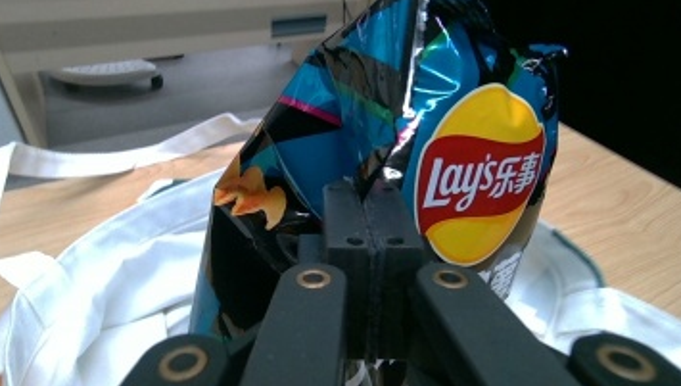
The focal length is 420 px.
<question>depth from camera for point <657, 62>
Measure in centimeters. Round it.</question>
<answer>Approximately 105 centimeters</answer>
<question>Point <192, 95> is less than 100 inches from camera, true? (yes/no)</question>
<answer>Yes</answer>
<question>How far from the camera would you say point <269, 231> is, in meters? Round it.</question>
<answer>Approximately 0.14 meters</answer>
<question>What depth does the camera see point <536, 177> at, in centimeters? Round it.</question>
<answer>Approximately 14 centimeters</answer>
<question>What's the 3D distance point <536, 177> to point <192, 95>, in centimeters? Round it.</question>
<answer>Approximately 179 centimeters</answer>
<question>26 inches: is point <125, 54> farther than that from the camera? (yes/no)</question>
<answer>Yes</answer>
